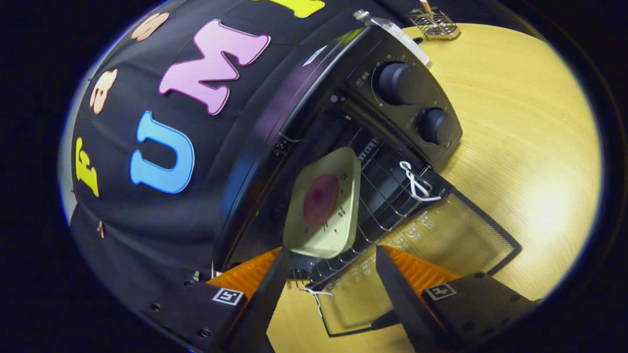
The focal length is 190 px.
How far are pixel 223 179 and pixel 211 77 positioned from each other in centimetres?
43.7

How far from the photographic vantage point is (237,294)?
0.07m

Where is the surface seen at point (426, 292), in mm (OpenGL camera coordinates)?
(52, -64, -59)

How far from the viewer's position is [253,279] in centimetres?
9.4

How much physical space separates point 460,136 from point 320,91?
16.9 centimetres

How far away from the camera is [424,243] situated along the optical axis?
0.17 m

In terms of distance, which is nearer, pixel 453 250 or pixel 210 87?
pixel 453 250

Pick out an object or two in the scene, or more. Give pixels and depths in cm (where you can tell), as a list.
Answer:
- light wooden table (528, 134)
- black toaster oven (324, 95): 10.1 cm
- wire rack (383, 208)
- small wire basket (433, 23)
- cream square plate (324, 237)
- clear bottle (392, 27)

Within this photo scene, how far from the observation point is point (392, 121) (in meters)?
0.12

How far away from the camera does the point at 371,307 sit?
0.597ft

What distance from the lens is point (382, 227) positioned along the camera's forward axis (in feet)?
0.63

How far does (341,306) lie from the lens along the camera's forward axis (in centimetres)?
22.1

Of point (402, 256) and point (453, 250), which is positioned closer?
point (402, 256)

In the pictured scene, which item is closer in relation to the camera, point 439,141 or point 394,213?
point 439,141

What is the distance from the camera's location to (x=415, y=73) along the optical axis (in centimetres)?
9.4

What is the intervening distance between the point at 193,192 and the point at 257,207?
2.233 feet

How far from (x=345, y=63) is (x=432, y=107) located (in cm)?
8.9

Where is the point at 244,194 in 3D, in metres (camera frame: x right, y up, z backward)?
(-0.051, -0.015, -0.130)
